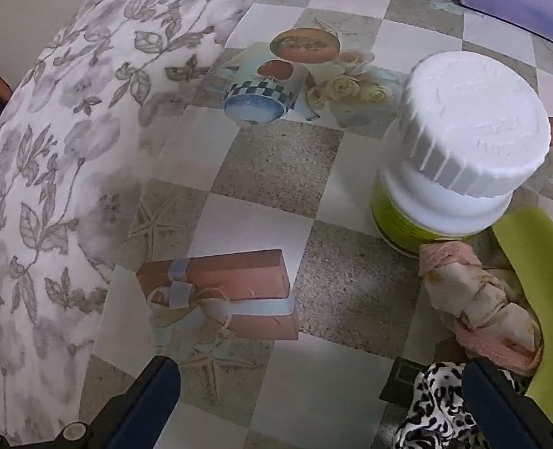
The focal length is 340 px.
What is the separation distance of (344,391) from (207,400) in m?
0.08

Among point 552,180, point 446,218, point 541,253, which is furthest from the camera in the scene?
point 552,180

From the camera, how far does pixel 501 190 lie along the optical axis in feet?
0.28

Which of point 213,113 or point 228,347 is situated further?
point 213,113

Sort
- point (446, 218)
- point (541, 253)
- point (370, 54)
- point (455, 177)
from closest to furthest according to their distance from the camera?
point (455, 177) < point (446, 218) < point (541, 253) < point (370, 54)

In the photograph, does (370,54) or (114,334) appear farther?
(370,54)

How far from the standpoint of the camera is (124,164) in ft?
0.76

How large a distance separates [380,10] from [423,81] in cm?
20.8

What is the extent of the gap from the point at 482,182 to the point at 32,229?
1.006ft

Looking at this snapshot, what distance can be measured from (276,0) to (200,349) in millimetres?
289

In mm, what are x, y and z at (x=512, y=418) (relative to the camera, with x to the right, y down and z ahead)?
(61, 50, 62)

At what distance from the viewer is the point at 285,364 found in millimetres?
167

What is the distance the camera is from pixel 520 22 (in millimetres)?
207

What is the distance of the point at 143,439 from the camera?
3.01 inches

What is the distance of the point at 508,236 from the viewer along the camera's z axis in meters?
0.15

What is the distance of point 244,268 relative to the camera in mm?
188

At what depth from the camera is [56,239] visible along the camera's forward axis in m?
0.22

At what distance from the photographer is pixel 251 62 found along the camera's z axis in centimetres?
23.8

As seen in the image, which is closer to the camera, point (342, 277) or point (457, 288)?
point (457, 288)

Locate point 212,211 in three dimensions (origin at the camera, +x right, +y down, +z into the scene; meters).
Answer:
(-0.039, -0.008, 0.203)

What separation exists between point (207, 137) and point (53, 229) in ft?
0.47

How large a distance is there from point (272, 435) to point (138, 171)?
0.621 feet

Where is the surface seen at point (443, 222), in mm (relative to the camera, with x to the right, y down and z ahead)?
(60, -2, 113)
